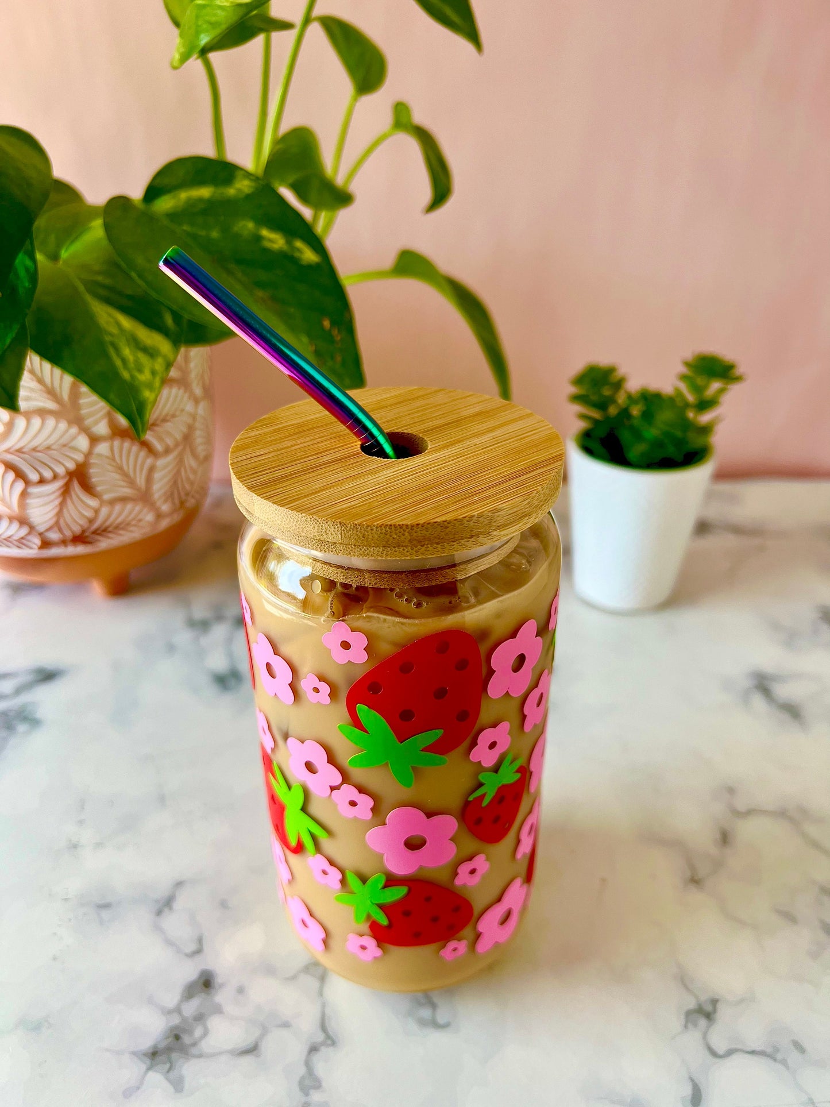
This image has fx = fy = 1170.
Prompt: Estimate the camera's range to the white ceramic pot seen at (630, 527).
a) 68.2 cm
b) 44.9 cm
c) 103.6 cm
d) 157.4 cm
Response: b)

Prompt: Tell me: the bamboo lid or the green leaf seen at (239, 255), which is nearer the camera?
a) the green leaf
b) the bamboo lid
Response: b)

Prompt: In this picture, how far from the camera is point (135, 134)?
a) 48.0 cm
b) 115.4 cm
c) 74.4 cm
Response: a)

Prompt: How far are the green leaf seen at (239, 255) and the rainbow metal straw seen at (275, 350) from each other?
a) 4.9 cm
b) 15.7 cm
c) 8.7 cm
d) 2.7 cm
Response: c)

